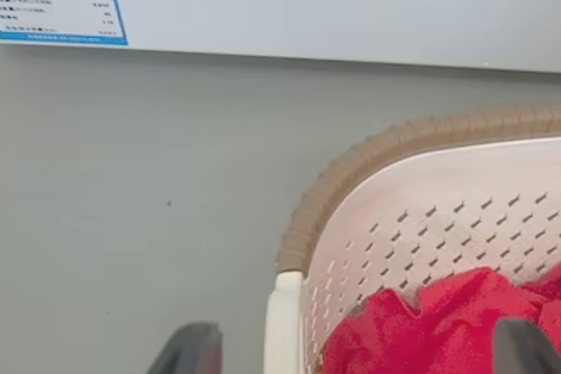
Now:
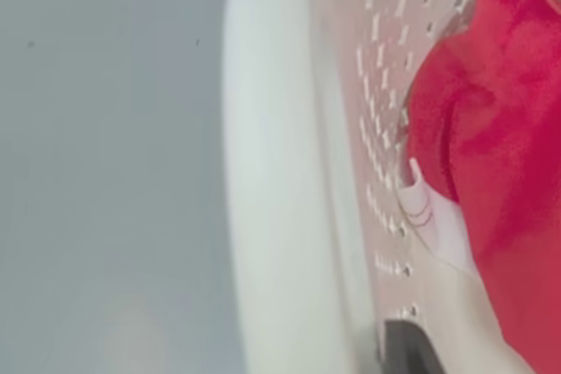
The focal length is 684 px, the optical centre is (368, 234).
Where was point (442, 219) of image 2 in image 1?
out of view
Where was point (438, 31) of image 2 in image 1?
[345, 313]
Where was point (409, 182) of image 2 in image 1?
out of view
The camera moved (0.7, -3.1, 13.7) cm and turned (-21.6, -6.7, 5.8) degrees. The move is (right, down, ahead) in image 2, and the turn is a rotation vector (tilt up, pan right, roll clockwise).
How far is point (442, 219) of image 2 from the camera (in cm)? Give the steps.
In image 1: out of view, so can't triangulate
Estimated depth ≈ 19.7 cm
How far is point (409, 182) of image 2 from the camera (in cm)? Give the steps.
In image 1: out of view, so can't triangulate
Estimated depth ≈ 19.5 cm
